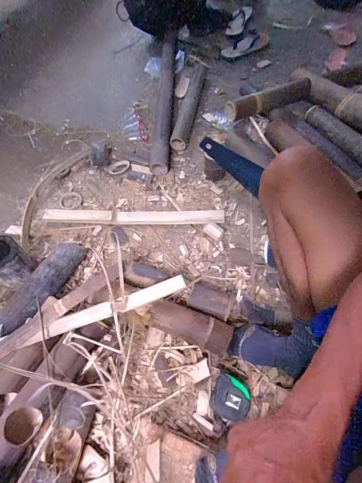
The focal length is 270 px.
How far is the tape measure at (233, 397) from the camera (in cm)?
56.8
